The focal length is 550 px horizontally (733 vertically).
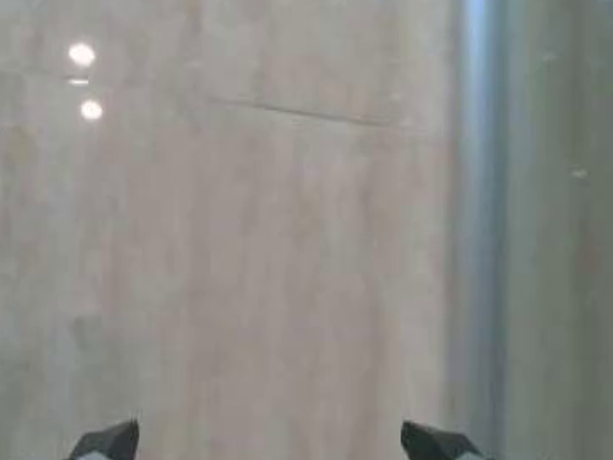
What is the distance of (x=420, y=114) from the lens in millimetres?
590

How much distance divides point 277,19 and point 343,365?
267 mm

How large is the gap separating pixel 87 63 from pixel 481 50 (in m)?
0.406

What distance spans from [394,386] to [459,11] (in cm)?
30.4

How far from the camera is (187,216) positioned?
51.8cm

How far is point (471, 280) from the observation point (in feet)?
1.921

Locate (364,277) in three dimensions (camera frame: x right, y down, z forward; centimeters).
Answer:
(5.5, 3.6, 55.9)

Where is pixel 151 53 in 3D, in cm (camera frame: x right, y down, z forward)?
(-15.1, -12.9, 52.5)

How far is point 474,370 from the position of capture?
1.894 feet

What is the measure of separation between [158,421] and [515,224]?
38.8cm

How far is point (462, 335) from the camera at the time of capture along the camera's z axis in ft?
1.898

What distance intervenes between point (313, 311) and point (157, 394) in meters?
0.161

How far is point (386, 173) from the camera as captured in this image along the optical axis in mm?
574

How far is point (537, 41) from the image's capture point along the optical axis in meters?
0.607

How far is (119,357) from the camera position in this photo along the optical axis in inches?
19.40

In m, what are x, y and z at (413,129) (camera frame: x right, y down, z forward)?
(0.107, -0.077, 0.586)

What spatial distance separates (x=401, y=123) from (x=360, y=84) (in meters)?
0.052

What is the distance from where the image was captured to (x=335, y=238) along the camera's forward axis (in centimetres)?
55.4
